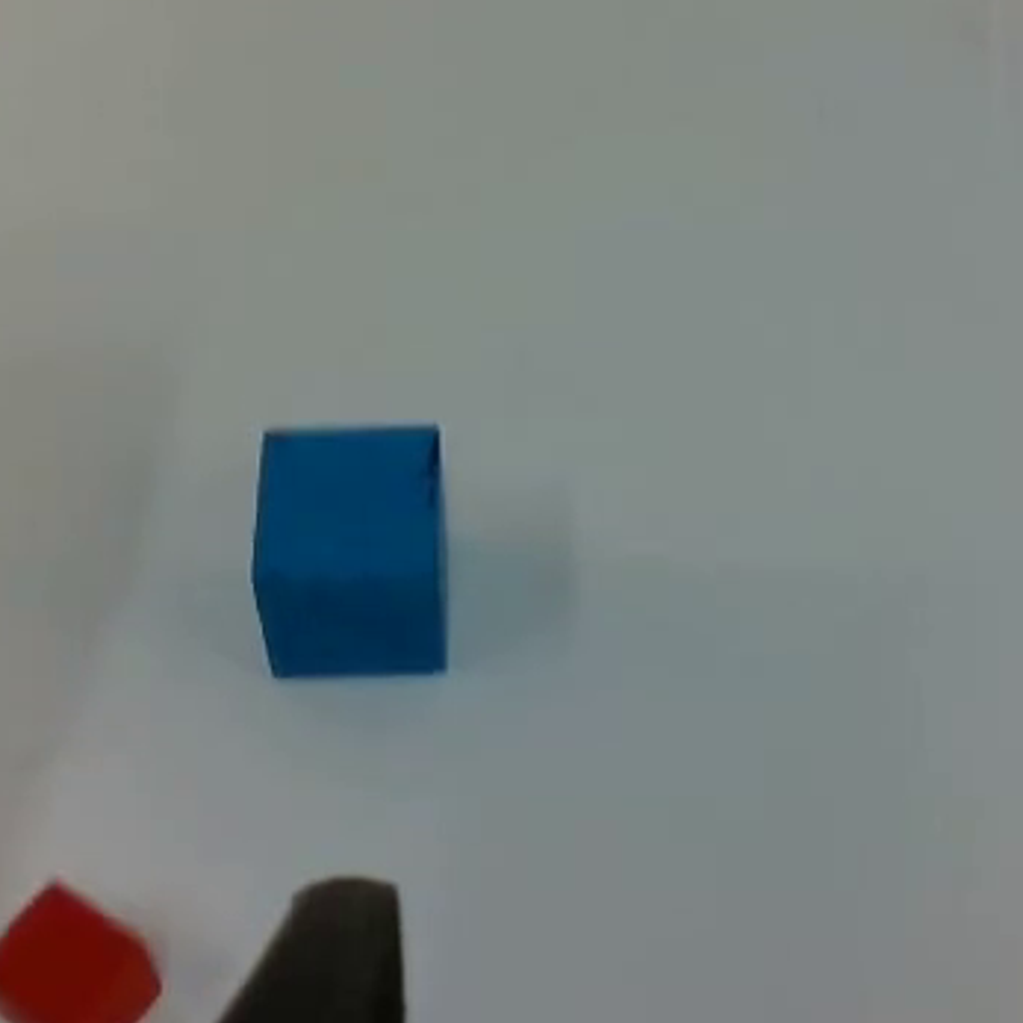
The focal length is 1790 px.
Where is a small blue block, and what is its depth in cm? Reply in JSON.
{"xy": [352, 540], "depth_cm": 46.7}
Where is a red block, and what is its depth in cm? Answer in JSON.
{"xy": [72, 980], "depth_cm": 42.2}
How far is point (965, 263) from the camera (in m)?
0.596
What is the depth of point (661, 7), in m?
0.686
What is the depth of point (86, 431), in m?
0.561
